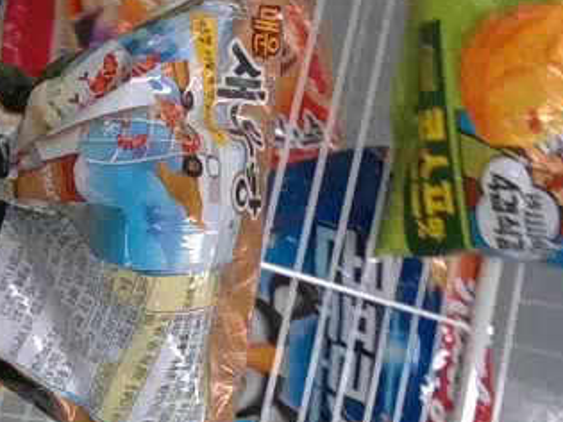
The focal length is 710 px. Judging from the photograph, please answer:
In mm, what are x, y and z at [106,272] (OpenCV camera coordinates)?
(-42, 15, 168)

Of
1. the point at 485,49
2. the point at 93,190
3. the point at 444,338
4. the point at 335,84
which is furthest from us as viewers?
the point at 335,84

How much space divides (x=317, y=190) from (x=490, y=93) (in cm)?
13.9

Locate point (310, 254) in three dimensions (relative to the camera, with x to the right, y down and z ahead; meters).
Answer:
(0.017, 0.027, 0.444)

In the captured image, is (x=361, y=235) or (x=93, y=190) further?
(x=361, y=235)

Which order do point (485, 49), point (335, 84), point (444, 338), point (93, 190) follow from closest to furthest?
point (93, 190)
point (485, 49)
point (444, 338)
point (335, 84)

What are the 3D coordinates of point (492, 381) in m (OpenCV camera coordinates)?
(0.129, 0.105, 0.444)

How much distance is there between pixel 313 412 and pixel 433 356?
0.261ft

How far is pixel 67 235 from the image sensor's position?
171mm

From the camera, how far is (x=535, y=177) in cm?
33.6

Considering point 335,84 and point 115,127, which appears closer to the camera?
point 115,127

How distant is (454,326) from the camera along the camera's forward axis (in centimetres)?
43.1

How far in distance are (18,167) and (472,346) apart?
33.0 centimetres

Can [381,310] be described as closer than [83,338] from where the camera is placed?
No

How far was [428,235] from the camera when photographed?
35.9cm

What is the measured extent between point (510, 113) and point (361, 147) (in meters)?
0.12

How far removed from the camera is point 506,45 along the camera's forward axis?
0.34m

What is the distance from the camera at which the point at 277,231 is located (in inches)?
17.95

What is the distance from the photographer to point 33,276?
0.587 ft

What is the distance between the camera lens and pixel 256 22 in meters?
0.20

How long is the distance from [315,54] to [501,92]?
0.784ft

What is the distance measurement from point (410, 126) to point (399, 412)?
0.17 meters

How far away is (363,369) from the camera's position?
432mm
